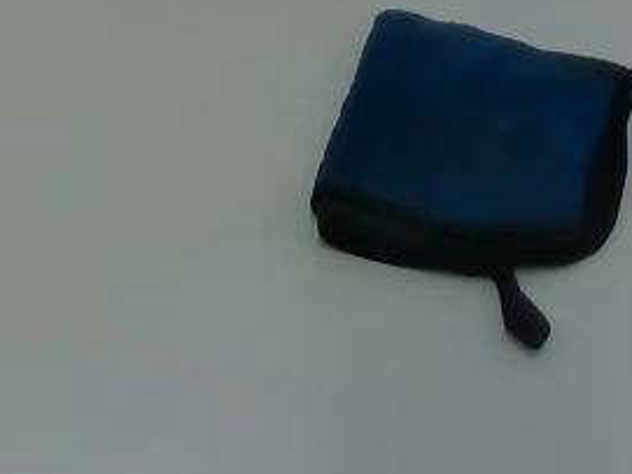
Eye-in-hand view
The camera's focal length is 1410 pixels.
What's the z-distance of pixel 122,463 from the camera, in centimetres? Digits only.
50.9
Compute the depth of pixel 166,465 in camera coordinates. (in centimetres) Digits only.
50.9
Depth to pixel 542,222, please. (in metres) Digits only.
0.558
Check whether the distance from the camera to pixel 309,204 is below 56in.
yes
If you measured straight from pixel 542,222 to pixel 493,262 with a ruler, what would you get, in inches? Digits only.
1.0
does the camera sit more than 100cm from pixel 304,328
no
